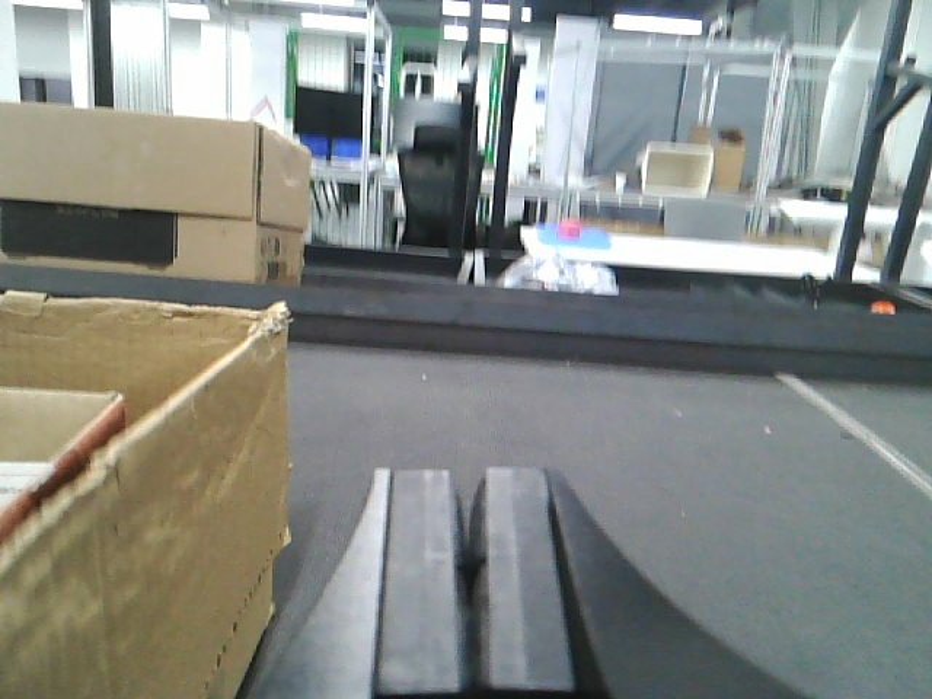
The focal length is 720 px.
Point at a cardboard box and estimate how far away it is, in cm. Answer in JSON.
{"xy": [214, 168], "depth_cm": 94.9}
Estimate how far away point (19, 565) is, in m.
0.16
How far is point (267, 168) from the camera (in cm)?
98.9
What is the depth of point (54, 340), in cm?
39.7
